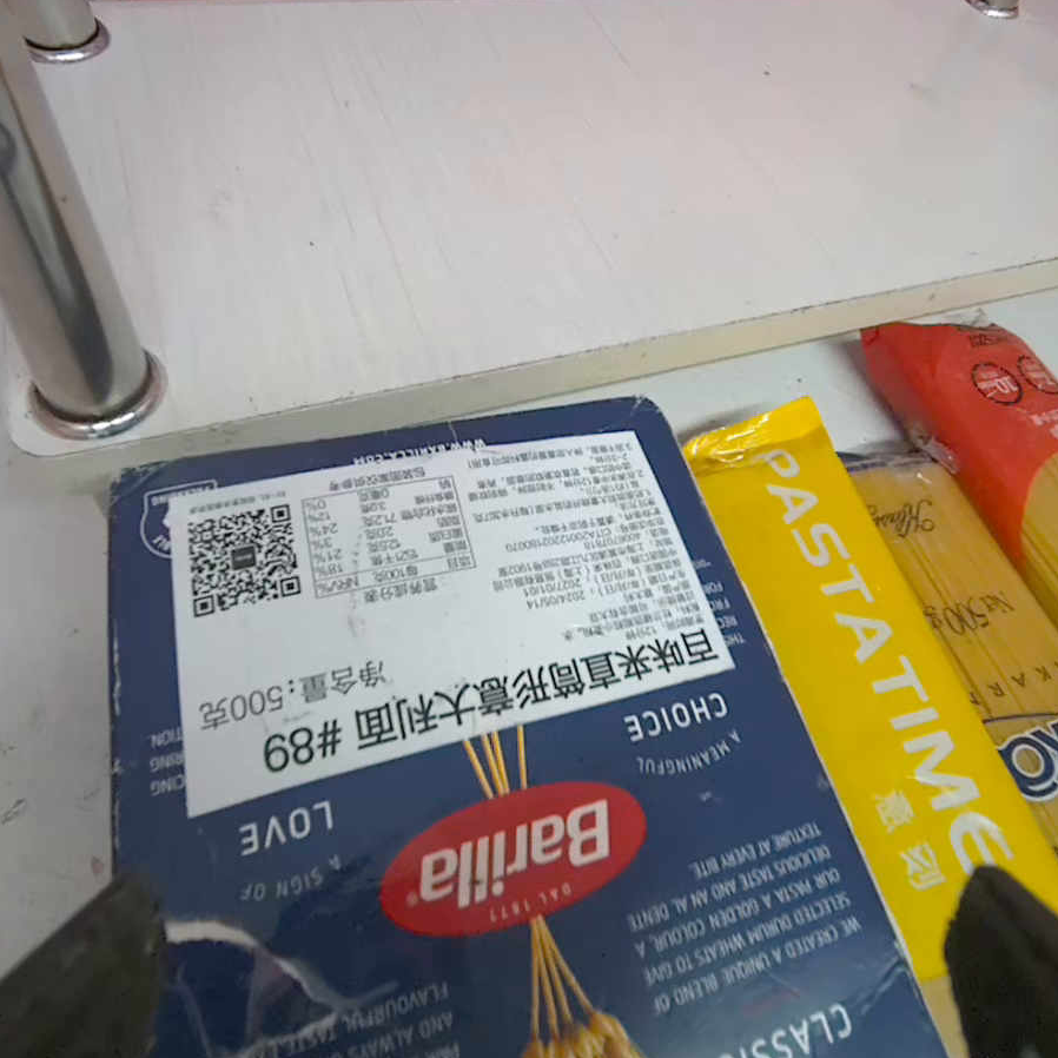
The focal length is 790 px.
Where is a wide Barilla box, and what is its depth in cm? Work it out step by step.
Pixel: (478, 822)
Edge pixels: (114, 814), (831, 793)
Size in the image = sqrt((831 - 114)**2 + (814 - 793)**2) = 717 px
Physical size ~ 14.2 cm
Depth = focal length * physical size / size in the image = 790 * 14.2 / 717 = 15.6 cm
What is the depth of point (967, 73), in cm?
39.2
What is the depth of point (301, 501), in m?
0.182
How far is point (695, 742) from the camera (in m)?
0.170
